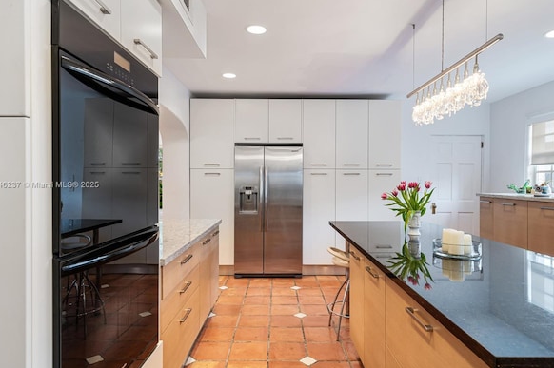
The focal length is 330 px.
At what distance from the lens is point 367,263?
190 cm

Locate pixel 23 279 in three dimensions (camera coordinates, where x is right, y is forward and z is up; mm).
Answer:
(-597, 779, -224)

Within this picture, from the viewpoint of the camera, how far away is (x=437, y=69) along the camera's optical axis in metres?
3.64

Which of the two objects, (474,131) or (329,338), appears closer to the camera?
(329,338)

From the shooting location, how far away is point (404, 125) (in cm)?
531

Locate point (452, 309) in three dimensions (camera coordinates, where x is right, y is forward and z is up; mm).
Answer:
(506, 933, -362)

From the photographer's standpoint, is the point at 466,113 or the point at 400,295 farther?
the point at 466,113

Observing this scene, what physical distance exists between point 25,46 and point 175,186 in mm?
3855

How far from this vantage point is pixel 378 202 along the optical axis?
15.0 feet

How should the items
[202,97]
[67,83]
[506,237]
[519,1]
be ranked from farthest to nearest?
[202,97], [506,237], [519,1], [67,83]

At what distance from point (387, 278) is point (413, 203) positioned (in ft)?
2.64

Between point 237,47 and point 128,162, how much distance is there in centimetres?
218

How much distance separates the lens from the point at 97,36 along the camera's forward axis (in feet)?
3.24

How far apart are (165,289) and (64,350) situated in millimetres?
834

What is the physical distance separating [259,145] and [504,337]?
3.80 meters

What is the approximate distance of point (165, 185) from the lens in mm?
4563

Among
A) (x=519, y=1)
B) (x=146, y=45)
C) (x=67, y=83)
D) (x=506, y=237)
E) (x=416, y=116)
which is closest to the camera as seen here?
(x=67, y=83)

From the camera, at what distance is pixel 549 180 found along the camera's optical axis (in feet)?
14.2

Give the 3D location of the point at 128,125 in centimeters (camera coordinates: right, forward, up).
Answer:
(-54, 120, 22)

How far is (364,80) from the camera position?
3.99 m

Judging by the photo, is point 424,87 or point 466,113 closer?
point 424,87

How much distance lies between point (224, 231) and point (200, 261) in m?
1.97

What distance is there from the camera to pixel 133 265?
1260 mm
